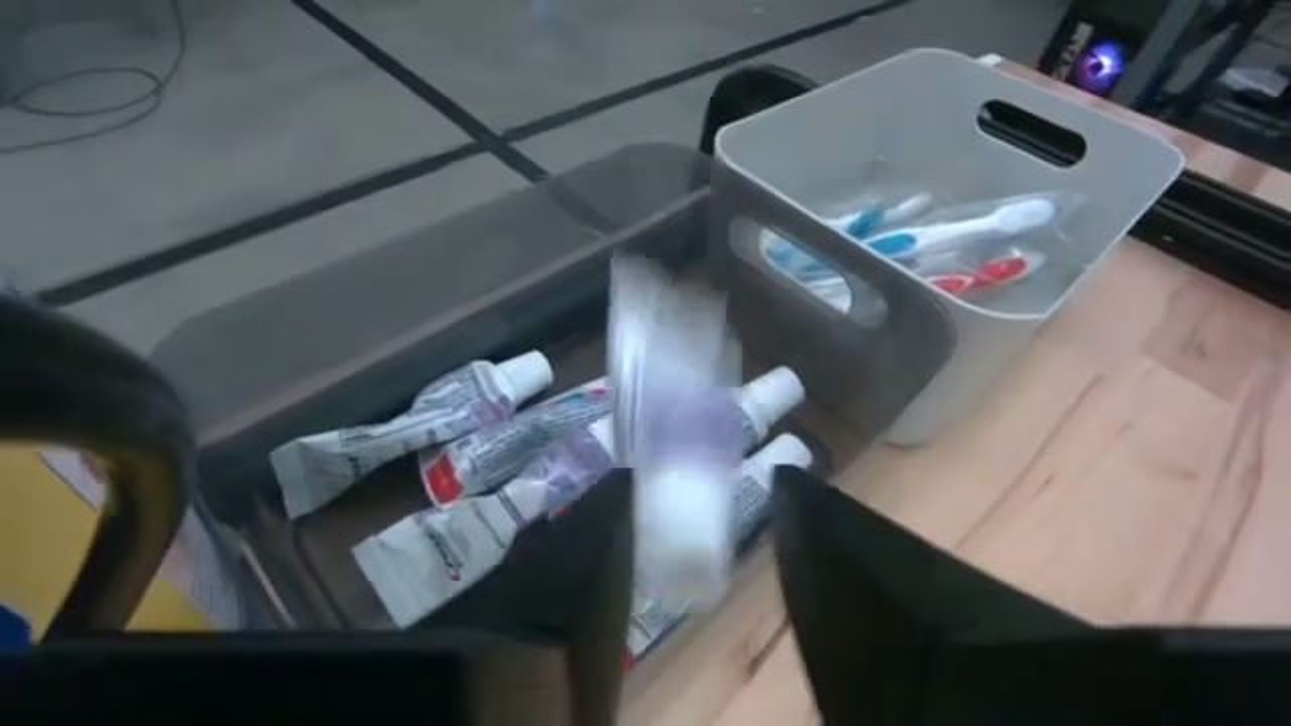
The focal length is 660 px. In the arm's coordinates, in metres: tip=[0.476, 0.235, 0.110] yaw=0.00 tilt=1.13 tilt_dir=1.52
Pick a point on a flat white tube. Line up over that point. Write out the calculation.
Flat white tube: at (672, 436)
Where the gripper would land: (689, 561)
Gap right in the image ≈ -0.003 m
Gap up in the image ≈ 0.027 m
Image right, in the arm's axes = (cos(yaw), sin(yaw)) = (cos(0.00), sin(0.00)) = (1.000, 0.000)
Image up, in the arm's axes = (-sin(yaw), cos(yaw)) = (0.000, 1.000)
Move = gap right · image right + gap up · image up = -0.003 · (1.000, 0.000) + 0.027 · (0.000, 1.000) = (-0.003, 0.027) m
Target = tip + move = (0.476, 0.235) + (-0.003, 0.027) = (0.473, 0.262) m
Distance to move = √((-0.003)² + 0.027²) = 0.027 m
Already lined up (within 0.02 m)? 0.027 ≥ 0.02, so no
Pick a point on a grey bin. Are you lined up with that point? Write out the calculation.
Grey bin: at (1100, 202)
Where the gripper would land: (689, 561)
Gap right in the image ≈ 0.209 m
Gap up in the image ≈ 0.207 m
Image right, in the arm's axes = (cos(yaw), sin(yaw)) = (cos(0.00), sin(0.00)) = (1.000, 0.000)
Image up, in the arm's axes = (-sin(yaw), cos(yaw)) = (0.000, 1.000)
Move = gap right · image right + gap up · image up = 0.209 · (1.000, 0.000) + 0.207 · (0.000, 1.000) = (0.209, 0.207) m
Target = tip + move = (0.476, 0.235) + (0.209, 0.207) = (0.685, 0.442) m
Distance to move = √(0.209² + 0.207²) = 0.294 m
Lined up (within 0.02 m)? 0.294 ≥ 0.02, so no
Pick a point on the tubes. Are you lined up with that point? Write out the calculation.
Tubes: at (475, 454)
Where the gripper would land: (689, 561)
Gap right in the image ≈ -0.060 m
Gap up in the image ≈ 0.068 m
Image right, in the arm's axes = (cos(yaw), sin(yaw)) = (cos(0.00), sin(0.00)) = (1.000, 0.000)
Image up, in the arm's axes = (-sin(yaw), cos(yaw)) = (0.000, 1.000)
Move = gap right · image right + gap up · image up = -0.060 · (1.000, 0.000) + 0.068 · (0.000, 1.000) = (-0.060, 0.068) m
Target = tip + move = (0.476, 0.235) + (-0.060, 0.068) = (0.416, 0.303) m
Distance to move = √((-0.060)² + 0.068²) = 0.091 m
Lined up (within 0.02 m)? 0.091 ≥ 0.02, so no
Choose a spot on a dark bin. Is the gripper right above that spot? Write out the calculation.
Dark bin: at (384, 321)
Where the gripper would land: (689, 561)
Gap right in the image ≈ -0.101 m
Gap up in the image ≈ 0.118 m
Image right, in the arm's axes = (cos(yaw), sin(yaw)) = (cos(0.00), sin(0.00)) = (1.000, 0.000)
Image up, in the arm's axes = (-sin(yaw), cos(yaw)) = (0.000, 1.000)
Move = gap right · image right + gap up · image up = -0.101 · (1.000, 0.000) + 0.118 · (0.000, 1.000) = (-0.101, 0.118) m
Target = tip + move = (0.476, 0.235) + (-0.101, 0.118) = (0.375, 0.353) m
Distance to move = √((-0.101)² + 0.118²) = 0.155 m
Lined up (within 0.02 m)? 0.155 ≥ 0.02, so no
